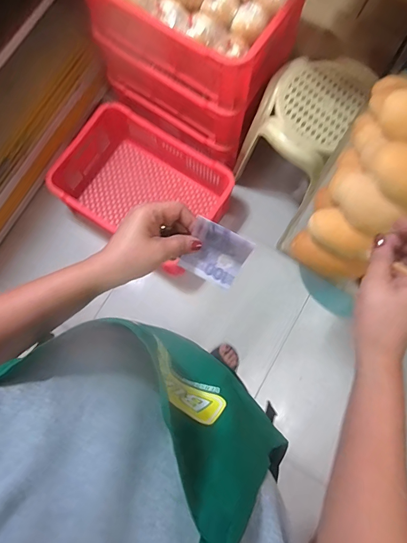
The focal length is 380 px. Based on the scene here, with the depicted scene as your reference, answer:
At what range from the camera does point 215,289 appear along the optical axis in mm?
1280

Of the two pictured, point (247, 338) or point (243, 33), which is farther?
point (247, 338)

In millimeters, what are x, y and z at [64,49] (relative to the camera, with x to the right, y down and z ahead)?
(-430, -687, 1165)

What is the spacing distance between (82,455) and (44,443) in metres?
0.02

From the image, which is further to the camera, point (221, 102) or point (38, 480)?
point (221, 102)

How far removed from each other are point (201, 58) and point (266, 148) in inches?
22.09

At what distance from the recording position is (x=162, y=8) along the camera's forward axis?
2.929ft

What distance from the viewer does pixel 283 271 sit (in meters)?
1.28

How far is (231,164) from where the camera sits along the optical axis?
1.26m

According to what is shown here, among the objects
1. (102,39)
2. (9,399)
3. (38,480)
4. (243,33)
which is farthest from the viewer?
(102,39)

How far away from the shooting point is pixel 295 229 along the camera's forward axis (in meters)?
0.78

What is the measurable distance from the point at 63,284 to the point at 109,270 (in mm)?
46

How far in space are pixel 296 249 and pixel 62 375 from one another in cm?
57.5

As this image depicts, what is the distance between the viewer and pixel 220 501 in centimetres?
22.8

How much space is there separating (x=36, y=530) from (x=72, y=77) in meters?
1.33

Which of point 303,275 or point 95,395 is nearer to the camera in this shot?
point 95,395

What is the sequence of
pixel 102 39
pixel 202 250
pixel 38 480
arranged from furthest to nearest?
pixel 102 39 > pixel 202 250 > pixel 38 480

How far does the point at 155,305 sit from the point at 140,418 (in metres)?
1.04

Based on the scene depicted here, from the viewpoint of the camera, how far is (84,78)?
1.25m

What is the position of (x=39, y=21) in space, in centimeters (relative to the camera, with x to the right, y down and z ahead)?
(-46.3, -70.7, 106.2)

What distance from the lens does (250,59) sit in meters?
0.86

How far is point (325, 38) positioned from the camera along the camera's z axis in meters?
1.13

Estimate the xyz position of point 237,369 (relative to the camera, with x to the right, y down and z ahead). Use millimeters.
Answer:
(112, 316, 1216)
